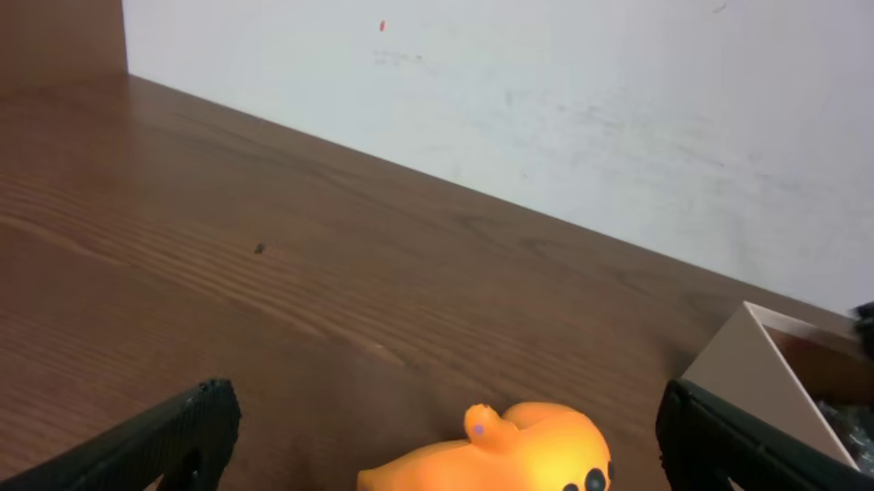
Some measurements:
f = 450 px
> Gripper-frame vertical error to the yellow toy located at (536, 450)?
0.110 m down
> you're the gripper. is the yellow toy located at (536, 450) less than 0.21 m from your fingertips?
yes
